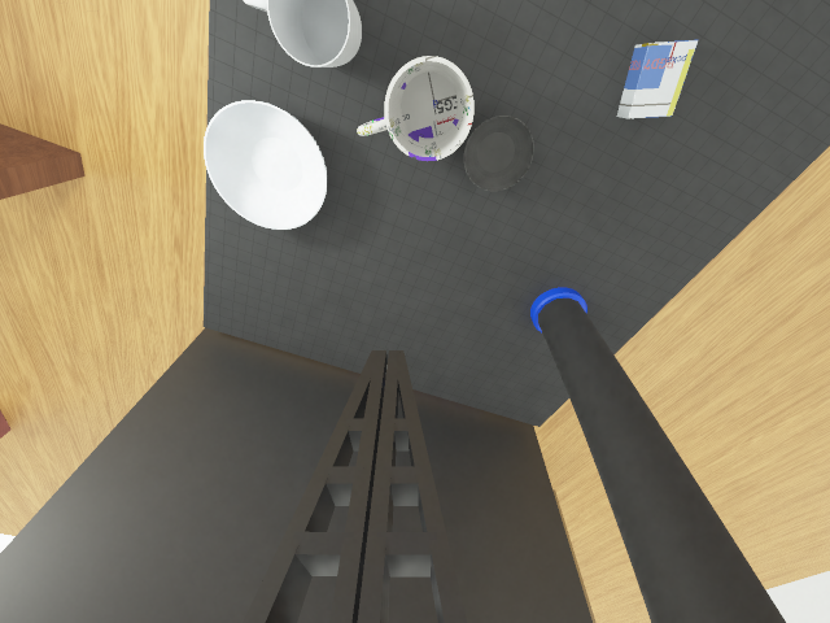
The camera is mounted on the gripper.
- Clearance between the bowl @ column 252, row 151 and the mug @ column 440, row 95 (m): 0.058
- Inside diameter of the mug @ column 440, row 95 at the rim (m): 0.082
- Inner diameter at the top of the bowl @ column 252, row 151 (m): 0.151
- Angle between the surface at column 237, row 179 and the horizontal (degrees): 33
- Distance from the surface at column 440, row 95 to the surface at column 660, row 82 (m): 0.244
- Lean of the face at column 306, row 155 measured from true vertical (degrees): 63
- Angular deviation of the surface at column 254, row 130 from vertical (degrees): 64
